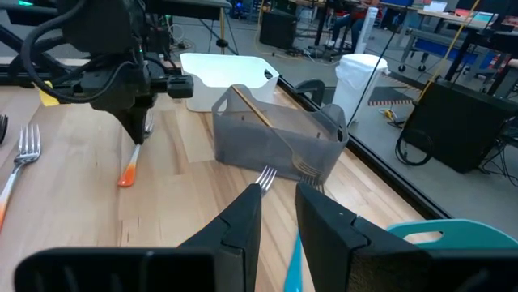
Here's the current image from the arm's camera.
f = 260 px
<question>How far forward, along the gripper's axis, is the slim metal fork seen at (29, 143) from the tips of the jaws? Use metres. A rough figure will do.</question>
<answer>0.25 m ahead.</answer>
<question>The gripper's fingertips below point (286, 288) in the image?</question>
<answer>No.</answer>
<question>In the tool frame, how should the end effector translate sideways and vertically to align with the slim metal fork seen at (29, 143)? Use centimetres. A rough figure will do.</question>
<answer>Shift 34 cm to the left and 7 cm down.</answer>
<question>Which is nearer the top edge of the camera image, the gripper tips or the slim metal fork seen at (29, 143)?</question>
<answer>The slim metal fork seen at (29, 143) is closer to the top edge than the gripper tips.</answer>
